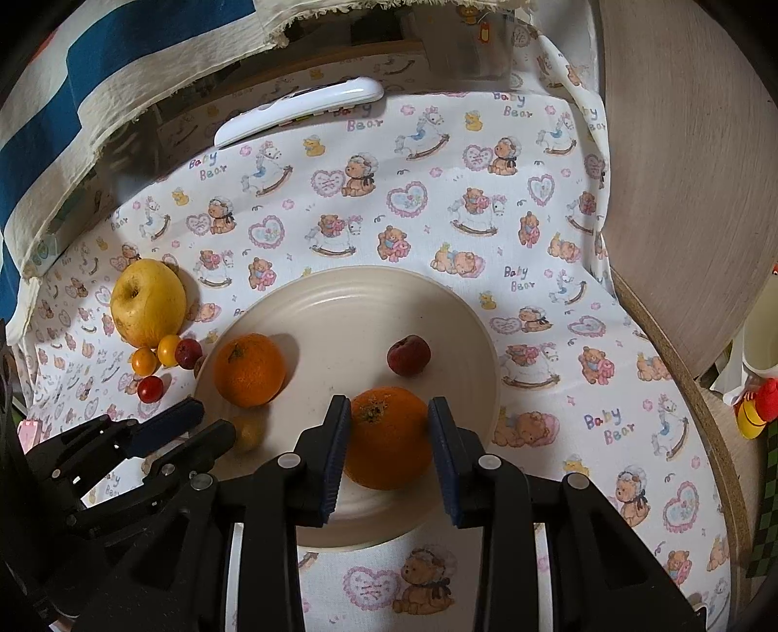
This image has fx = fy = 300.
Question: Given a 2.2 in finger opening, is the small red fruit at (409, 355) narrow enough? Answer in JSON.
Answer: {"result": true}

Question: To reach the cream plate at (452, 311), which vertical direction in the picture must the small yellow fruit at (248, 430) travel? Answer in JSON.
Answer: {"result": "up"}

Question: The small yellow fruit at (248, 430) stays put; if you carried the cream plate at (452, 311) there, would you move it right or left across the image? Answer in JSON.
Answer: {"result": "left"}

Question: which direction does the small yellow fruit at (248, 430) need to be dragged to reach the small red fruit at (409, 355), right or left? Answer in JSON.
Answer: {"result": "right"}

